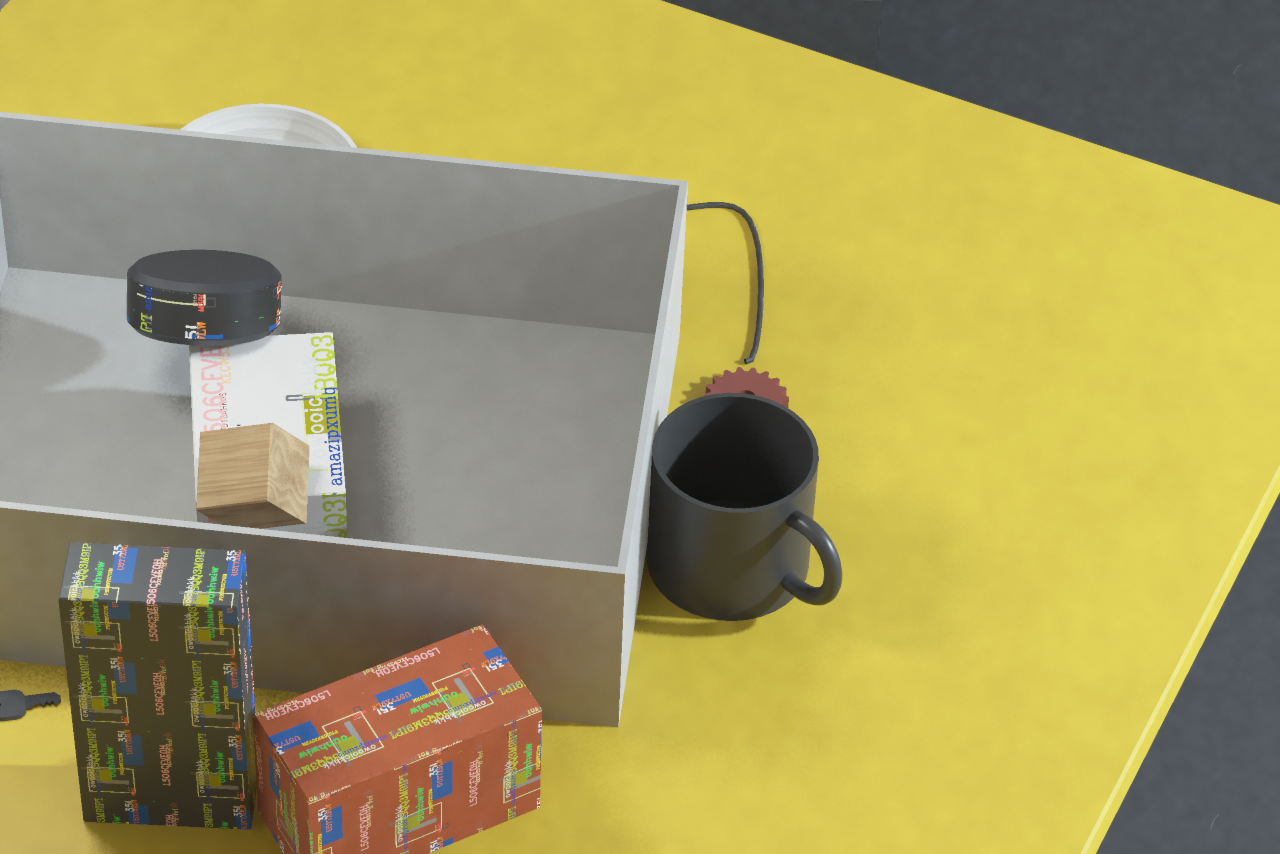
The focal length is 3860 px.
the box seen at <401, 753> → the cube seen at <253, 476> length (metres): 0.2
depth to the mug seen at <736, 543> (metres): 2.0
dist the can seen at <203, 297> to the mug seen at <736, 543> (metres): 0.3
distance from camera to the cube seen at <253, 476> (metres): 2.0
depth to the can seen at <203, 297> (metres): 2.1
